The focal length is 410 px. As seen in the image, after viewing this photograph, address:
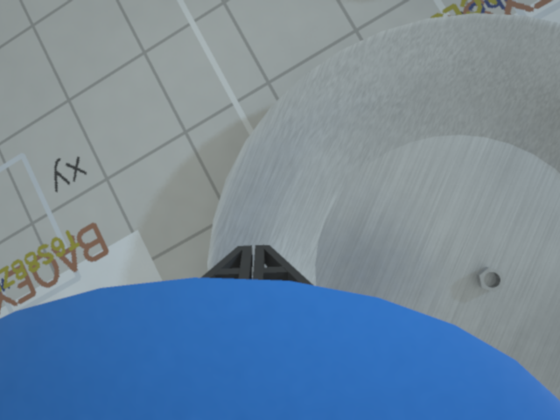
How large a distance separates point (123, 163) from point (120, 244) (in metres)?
0.044

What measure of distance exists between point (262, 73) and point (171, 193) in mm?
78

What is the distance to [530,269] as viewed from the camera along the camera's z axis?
185 millimetres

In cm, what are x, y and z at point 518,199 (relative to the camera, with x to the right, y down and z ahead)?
(10.8, -0.5, 18.7)

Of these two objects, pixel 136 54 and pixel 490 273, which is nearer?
pixel 490 273

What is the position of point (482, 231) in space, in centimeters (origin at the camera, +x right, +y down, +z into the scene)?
(9.3, 1.0, 18.9)

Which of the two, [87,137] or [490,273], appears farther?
[87,137]

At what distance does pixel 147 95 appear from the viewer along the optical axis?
22.2 cm

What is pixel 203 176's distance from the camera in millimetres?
215

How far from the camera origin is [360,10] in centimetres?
20.6

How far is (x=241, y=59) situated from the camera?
215mm

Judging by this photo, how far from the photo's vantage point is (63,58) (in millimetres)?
232

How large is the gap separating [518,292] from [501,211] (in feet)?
0.122

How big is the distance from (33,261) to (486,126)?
24.4 cm

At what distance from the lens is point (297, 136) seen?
0.628 feet

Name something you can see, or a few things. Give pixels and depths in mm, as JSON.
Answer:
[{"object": "nut", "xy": [498, 282], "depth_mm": 184}, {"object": "plate", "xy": [471, 191], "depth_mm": 190}]

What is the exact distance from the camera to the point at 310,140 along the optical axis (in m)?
0.193
